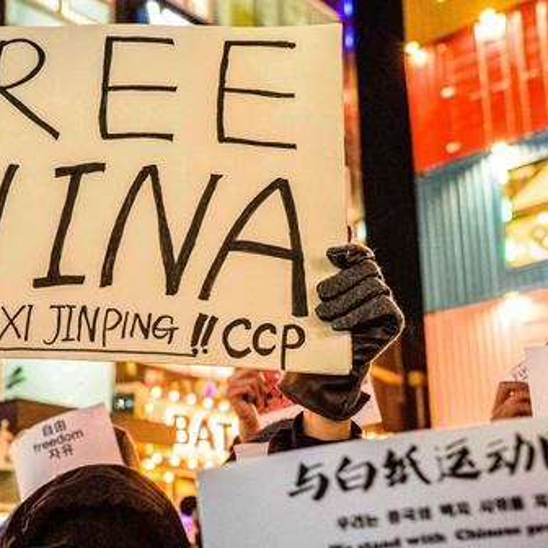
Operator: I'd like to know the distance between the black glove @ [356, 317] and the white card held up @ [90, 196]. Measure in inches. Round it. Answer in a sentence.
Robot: I get 11 inches.
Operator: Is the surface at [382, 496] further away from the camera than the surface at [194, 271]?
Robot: No.
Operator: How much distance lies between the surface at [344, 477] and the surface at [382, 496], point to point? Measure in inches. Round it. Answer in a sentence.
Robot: It comes to 1 inch.
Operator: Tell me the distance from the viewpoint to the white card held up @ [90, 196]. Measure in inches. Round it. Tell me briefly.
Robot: Looks like 49 inches.
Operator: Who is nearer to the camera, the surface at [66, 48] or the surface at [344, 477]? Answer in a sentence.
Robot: The surface at [344, 477] sits closer.
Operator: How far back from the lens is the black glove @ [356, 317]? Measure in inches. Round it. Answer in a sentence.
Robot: The camera is 45 inches from the black glove @ [356, 317].
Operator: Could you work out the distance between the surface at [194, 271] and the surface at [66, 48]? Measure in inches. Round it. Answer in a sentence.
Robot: The distance is about 10 inches.
